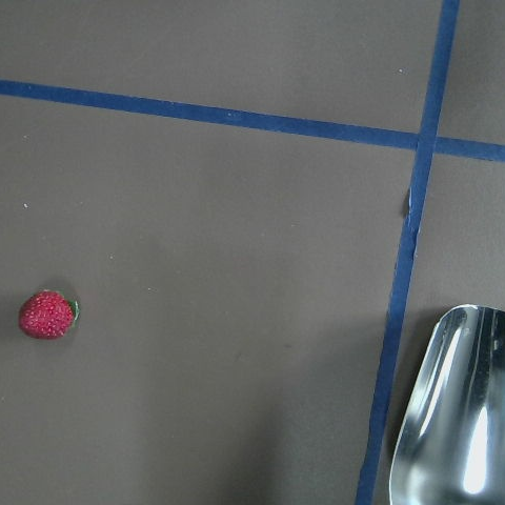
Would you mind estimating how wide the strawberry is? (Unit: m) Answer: 0.03
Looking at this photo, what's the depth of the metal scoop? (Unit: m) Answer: 0.28
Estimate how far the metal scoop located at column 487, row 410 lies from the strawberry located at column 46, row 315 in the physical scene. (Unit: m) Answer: 0.27
